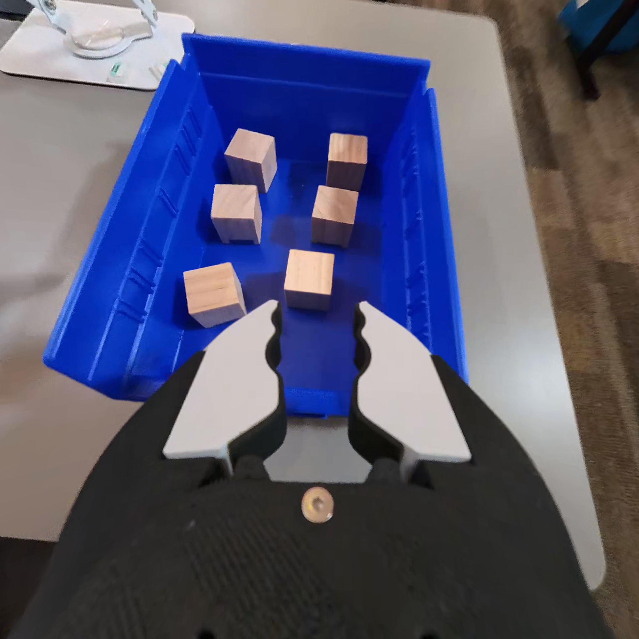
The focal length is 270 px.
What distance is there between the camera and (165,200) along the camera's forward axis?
206 mm

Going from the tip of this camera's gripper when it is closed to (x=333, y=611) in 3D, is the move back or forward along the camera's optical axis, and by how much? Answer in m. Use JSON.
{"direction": "back", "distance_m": 0.107}

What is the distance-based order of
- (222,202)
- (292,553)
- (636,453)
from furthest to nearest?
(636,453)
(222,202)
(292,553)

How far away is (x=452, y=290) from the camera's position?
15.9 cm

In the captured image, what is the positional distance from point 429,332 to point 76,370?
20.7 cm

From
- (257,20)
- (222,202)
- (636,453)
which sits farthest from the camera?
(636,453)

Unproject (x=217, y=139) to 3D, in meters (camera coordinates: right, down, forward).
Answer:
(-0.107, -0.190, 0.283)

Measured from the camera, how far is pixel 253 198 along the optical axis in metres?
0.247

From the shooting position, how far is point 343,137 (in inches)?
11.00

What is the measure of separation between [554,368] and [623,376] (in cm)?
117.7

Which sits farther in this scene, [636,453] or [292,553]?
[636,453]

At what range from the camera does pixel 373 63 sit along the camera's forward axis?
232 millimetres

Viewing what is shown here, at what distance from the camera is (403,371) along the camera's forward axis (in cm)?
8.7

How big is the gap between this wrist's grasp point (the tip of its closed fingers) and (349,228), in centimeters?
13.2

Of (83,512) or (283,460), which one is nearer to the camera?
(83,512)

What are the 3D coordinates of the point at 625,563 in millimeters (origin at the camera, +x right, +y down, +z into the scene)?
(911, 728, 799)

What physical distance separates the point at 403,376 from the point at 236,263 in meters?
0.226

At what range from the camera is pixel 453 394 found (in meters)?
0.079

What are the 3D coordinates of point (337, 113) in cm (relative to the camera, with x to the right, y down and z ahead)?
(1.8, -20.7, 26.9)

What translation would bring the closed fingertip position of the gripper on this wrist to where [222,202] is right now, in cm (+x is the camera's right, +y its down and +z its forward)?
(-8.8, -9.9, 9.8)

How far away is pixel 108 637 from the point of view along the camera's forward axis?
0.120 ft

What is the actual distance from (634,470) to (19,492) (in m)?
1.486

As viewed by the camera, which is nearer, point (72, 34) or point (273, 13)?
point (72, 34)

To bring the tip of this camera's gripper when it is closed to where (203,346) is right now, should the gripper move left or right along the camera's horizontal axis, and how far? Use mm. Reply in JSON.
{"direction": "left", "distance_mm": 103}

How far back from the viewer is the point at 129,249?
177 millimetres

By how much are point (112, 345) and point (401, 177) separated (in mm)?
270

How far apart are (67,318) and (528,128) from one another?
2.031 meters
